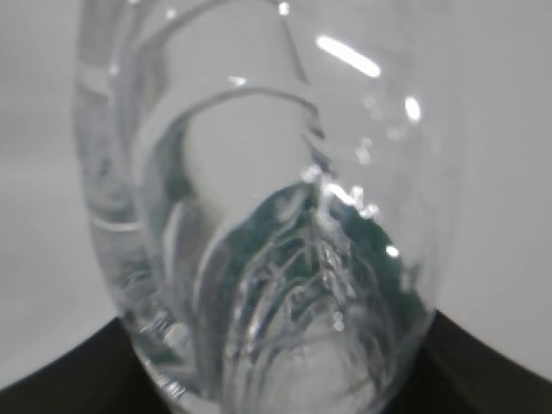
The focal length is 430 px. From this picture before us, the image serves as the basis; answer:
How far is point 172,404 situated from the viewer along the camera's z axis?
0.10 metres

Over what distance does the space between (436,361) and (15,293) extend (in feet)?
0.72

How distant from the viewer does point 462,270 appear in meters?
0.41

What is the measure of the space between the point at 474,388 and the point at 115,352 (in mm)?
59

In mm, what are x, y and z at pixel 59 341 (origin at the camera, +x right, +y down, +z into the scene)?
(-124, 77, 253)

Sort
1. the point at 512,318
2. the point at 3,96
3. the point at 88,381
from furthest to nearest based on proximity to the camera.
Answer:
the point at 512,318
the point at 3,96
the point at 88,381

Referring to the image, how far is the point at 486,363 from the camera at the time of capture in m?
0.07

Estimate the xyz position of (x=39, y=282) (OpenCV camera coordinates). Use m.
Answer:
(-0.128, 0.041, 0.238)

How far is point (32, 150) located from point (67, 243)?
5.7 centimetres

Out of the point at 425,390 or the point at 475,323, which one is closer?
the point at 425,390

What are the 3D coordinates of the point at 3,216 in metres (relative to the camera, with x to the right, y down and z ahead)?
(-0.135, 0.005, 0.216)

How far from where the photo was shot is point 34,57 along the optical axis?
0.23m

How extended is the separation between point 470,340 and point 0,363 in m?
0.23

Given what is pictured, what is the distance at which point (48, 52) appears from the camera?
9.23 inches

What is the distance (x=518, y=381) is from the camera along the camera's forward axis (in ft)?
0.22

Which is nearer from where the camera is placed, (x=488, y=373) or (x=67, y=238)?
(x=488, y=373)

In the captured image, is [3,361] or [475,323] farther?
[475,323]

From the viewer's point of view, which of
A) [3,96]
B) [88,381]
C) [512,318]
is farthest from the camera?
[512,318]

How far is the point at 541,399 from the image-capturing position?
61 mm

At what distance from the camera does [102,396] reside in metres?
0.07

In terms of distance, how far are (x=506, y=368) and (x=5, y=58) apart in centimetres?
24.2

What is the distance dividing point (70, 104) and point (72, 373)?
216 mm

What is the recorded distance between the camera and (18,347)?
0.23 meters
